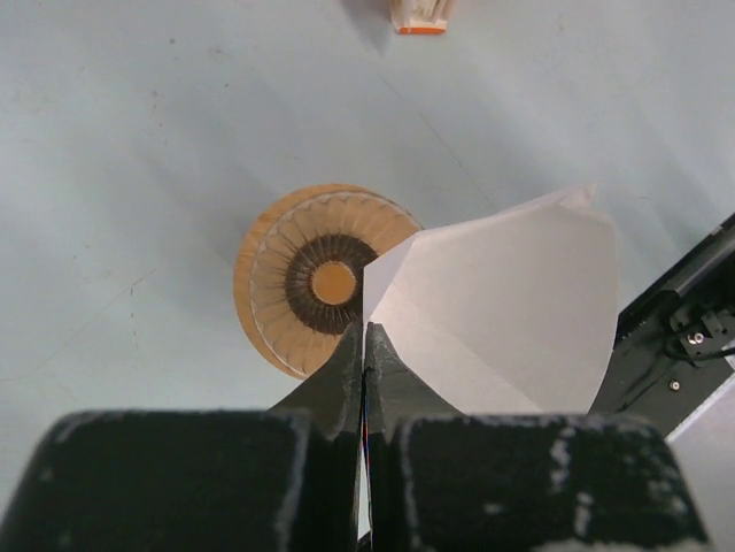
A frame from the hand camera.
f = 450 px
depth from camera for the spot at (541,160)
roughly 0.443m

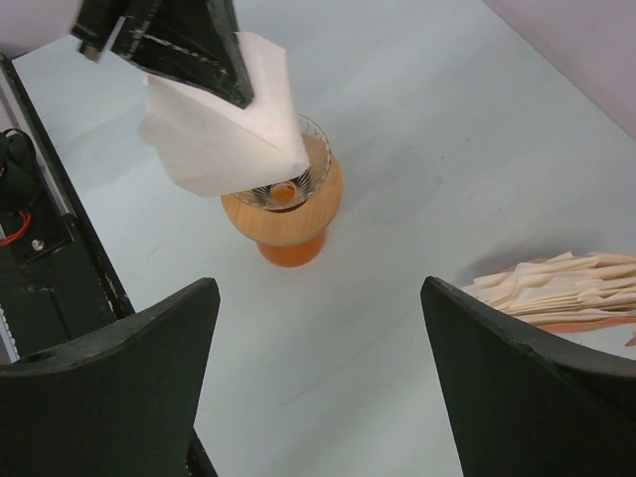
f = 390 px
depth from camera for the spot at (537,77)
roughly 0.586m

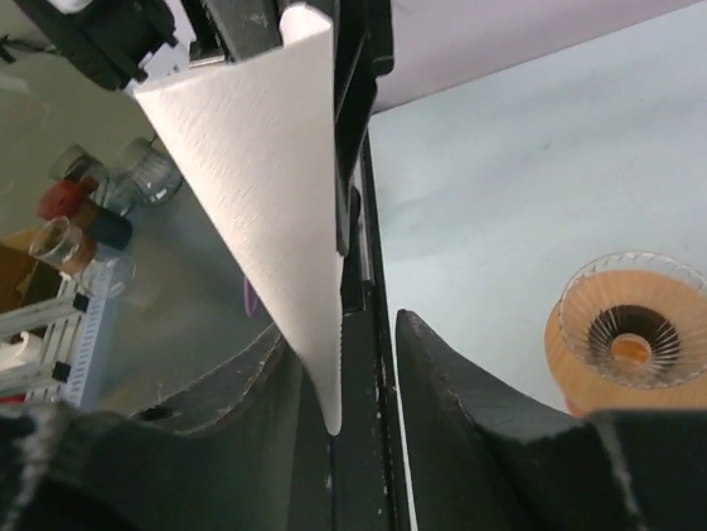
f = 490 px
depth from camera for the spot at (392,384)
roughly 0.088m

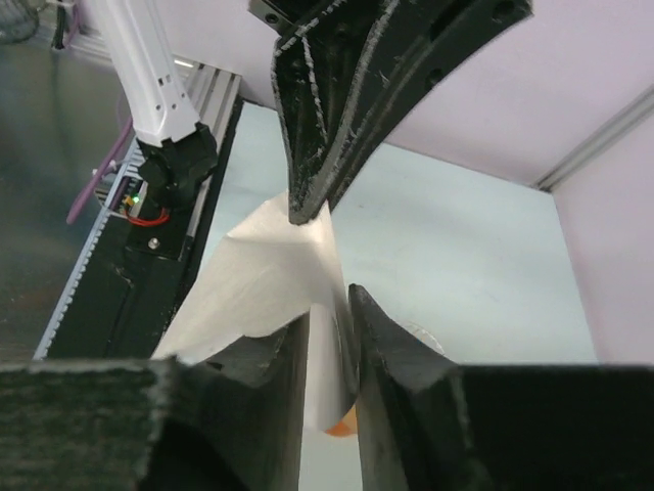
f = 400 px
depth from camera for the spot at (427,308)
roughly 0.650m

